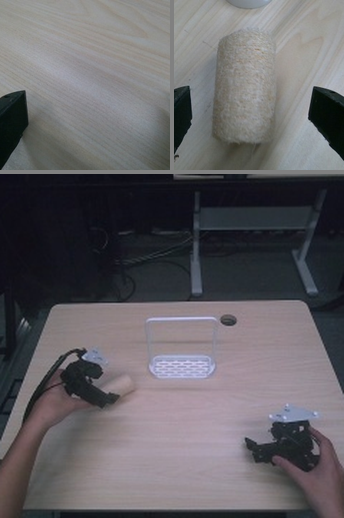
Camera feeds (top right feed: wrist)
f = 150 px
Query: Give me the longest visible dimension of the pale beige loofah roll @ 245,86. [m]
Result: 0.079 metres end to end.
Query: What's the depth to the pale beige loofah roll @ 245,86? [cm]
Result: Its depth is about 10.1 centimetres.
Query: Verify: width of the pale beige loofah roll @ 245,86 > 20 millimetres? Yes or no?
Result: yes
